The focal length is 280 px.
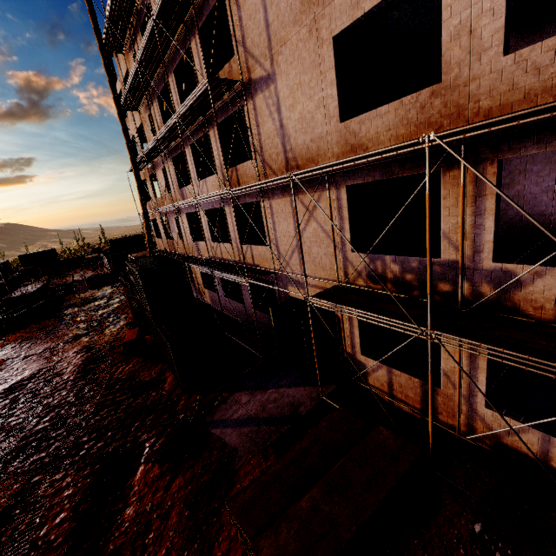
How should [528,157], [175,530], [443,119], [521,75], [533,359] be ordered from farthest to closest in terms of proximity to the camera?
[528,157], [175,530], [443,119], [521,75], [533,359]

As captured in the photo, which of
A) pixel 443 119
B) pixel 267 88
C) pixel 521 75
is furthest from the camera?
pixel 267 88

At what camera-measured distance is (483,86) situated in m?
5.56

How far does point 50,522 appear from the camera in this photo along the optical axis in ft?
25.8

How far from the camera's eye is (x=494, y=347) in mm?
5172

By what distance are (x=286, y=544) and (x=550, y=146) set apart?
29.6 feet

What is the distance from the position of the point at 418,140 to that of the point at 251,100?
8.67 metres

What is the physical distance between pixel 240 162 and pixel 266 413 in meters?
12.8

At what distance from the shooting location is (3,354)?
803 inches

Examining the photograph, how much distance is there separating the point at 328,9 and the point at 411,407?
484 inches

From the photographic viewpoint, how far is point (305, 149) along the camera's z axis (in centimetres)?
983

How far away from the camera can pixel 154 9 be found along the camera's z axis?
12195 millimetres

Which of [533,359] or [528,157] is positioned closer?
[533,359]

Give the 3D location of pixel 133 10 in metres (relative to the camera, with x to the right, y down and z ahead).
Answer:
(-9.55, -17.64, 18.36)

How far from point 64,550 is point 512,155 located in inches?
545

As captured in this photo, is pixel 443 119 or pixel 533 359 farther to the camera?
pixel 443 119

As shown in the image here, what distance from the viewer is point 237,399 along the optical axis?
11.4 metres

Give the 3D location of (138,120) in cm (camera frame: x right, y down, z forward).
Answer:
(-1220, -1380, 2433)

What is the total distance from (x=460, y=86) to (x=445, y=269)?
4069 millimetres

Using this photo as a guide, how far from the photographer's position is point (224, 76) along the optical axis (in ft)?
40.6

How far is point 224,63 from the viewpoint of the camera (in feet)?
47.4

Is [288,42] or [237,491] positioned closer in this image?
[237,491]

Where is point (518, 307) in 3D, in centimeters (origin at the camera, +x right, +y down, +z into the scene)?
(533, 66, 616)
